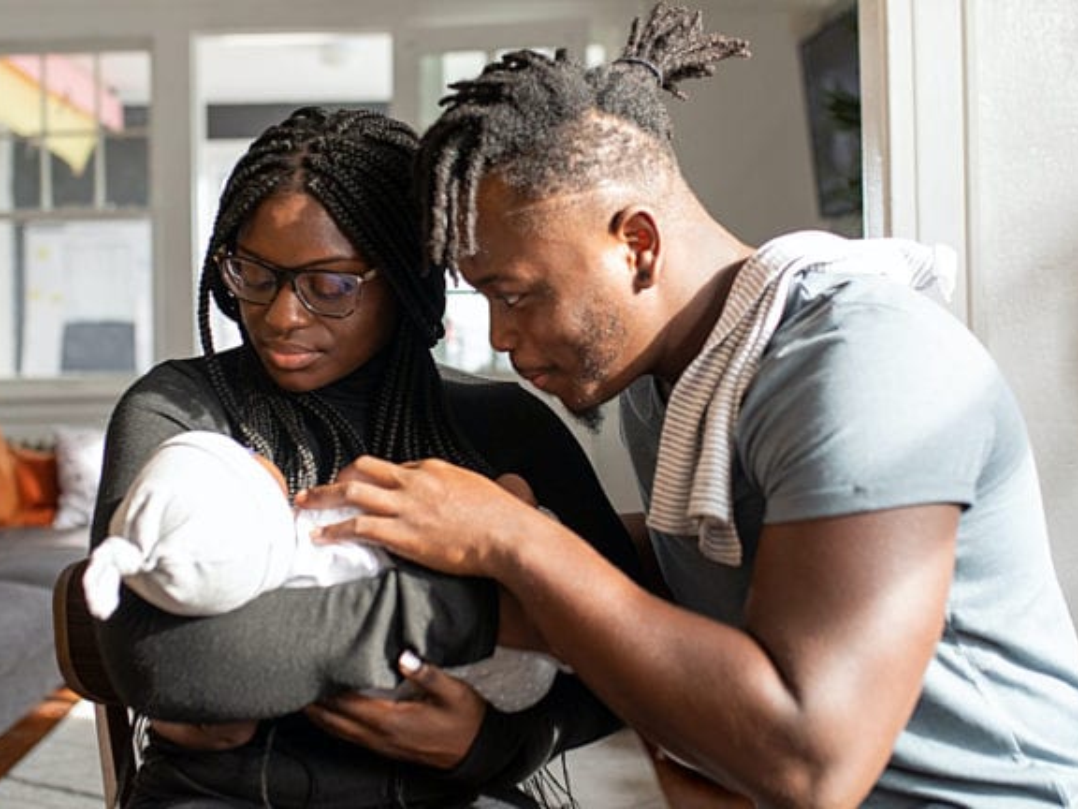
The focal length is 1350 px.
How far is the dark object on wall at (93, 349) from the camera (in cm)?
628.9
